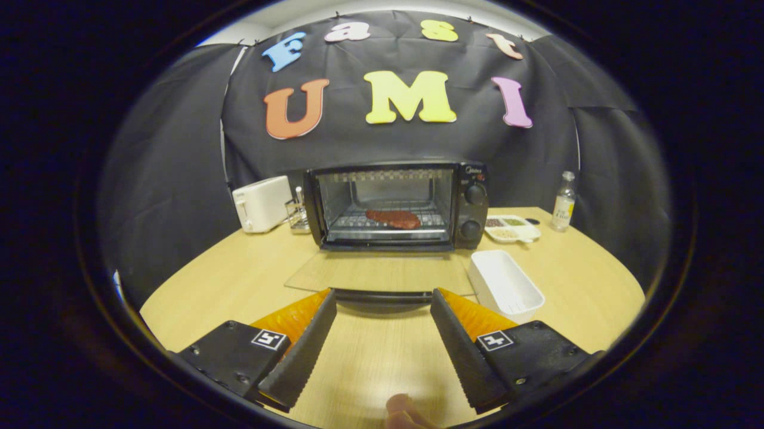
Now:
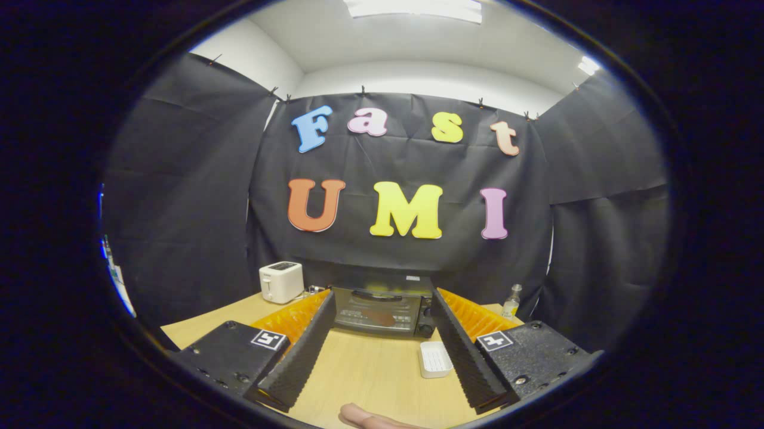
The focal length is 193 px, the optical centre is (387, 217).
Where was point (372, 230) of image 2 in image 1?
[369, 118]
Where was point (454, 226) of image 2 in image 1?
[469, 110]
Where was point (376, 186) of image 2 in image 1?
[366, 76]
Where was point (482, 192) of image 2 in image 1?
[494, 79]
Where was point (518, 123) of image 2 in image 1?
[515, 40]
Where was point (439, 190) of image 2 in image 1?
[443, 76]
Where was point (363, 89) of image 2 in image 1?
[337, 14]
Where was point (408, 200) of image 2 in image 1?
[408, 85]
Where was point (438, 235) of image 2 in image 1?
[452, 117]
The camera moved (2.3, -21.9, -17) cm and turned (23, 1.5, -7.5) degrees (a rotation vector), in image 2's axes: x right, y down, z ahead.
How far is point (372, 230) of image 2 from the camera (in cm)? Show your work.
Match in image 1: (369, 118)
Lens distortion: too large to triangulate
Depth ~ 94.1 cm
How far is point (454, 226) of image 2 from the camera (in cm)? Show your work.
Match in image 1: (469, 110)
Lens distortion: too large to triangulate
Depth ~ 92.5 cm
